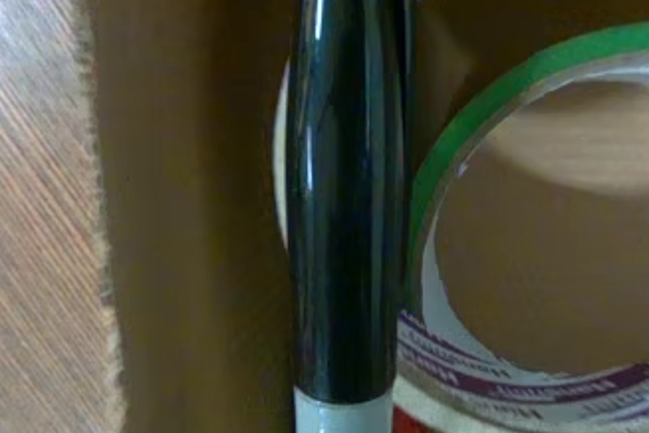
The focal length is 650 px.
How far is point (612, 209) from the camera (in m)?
0.162
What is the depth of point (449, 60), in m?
0.156
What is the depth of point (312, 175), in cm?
7.6
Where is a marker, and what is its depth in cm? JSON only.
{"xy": [346, 167], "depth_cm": 7.6}
